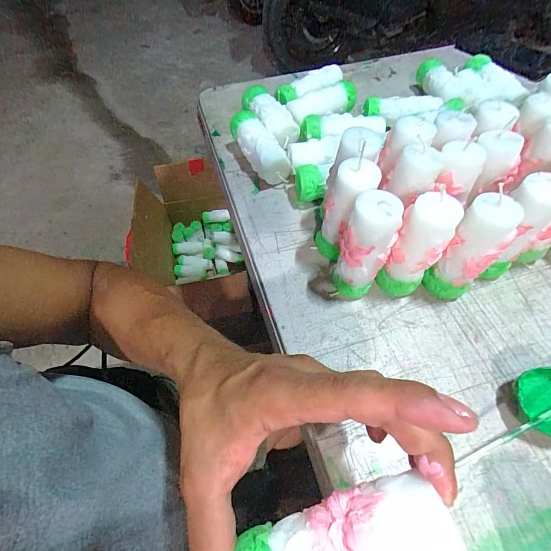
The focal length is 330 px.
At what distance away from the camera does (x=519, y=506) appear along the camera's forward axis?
0.243 metres

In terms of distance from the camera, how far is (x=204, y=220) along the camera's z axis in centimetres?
127.1

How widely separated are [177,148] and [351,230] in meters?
1.873

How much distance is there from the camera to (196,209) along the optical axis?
4.201 feet

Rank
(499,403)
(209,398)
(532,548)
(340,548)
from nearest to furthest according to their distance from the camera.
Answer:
(340,548) < (209,398) < (532,548) < (499,403)

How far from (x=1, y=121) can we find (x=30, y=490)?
2652 millimetres

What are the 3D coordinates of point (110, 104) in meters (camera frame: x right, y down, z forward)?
(-1.147, -1.188, 2.294)

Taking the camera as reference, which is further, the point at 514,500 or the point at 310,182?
the point at 310,182

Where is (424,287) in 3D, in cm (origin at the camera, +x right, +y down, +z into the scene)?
(15.1, 1.3, 33.9)

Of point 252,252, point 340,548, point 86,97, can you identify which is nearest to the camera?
point 340,548

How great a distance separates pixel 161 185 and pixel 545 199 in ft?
4.102

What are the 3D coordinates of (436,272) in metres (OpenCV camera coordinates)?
(0.154, -0.003, 0.321)

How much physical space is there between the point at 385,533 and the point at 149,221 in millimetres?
1421

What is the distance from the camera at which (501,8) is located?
175.3 cm

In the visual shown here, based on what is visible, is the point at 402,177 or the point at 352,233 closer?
the point at 352,233

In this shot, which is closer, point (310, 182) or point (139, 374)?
point (310, 182)

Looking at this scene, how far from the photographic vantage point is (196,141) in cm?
183.2

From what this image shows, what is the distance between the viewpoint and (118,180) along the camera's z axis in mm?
1700

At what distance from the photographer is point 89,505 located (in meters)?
0.208

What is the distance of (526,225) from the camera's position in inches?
11.21

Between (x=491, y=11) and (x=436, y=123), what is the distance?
214.2 centimetres

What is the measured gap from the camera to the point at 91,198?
163.5 cm

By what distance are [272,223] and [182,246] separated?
0.919 meters
